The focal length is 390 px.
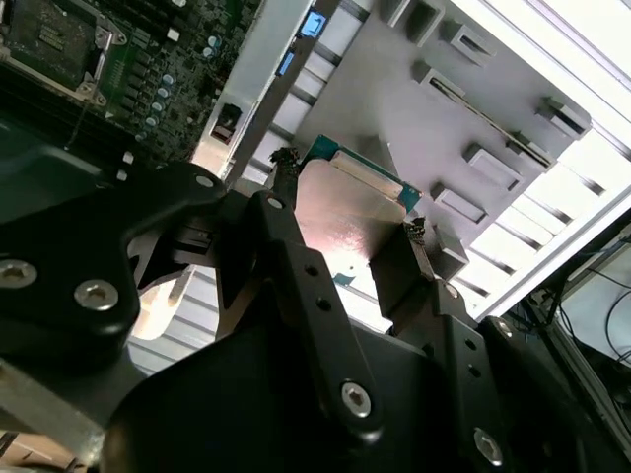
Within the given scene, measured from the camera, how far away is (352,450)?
0.059 metres

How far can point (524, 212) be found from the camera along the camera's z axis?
40.4 cm

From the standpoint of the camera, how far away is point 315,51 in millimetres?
328

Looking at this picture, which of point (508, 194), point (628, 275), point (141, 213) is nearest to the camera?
point (141, 213)

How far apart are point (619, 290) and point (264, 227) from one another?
164.7 cm

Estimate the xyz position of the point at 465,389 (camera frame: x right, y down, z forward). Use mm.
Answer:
(30, 31, 77)

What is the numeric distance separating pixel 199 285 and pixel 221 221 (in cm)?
38.5

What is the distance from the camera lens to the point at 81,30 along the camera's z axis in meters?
0.302

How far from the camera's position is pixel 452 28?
11.79 inches

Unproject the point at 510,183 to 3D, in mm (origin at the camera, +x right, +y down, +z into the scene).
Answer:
(186, -48, 369)

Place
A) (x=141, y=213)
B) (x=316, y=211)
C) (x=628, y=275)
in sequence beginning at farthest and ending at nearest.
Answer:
1. (x=628, y=275)
2. (x=316, y=211)
3. (x=141, y=213)

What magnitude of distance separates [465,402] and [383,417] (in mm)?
22

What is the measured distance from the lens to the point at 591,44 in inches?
12.57

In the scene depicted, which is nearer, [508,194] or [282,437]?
[282,437]

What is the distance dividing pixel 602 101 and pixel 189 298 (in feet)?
1.549

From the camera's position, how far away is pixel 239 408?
0.060 meters

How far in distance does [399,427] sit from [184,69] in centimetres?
32.4

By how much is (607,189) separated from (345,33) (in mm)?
302

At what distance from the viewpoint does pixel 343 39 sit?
32.2 cm

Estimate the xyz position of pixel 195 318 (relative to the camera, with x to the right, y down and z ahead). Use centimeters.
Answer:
(-15.0, 10.7, 49.6)

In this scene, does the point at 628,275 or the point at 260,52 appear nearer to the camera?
the point at 260,52

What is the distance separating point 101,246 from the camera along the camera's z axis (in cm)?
7.2

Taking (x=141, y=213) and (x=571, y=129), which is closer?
(x=141, y=213)
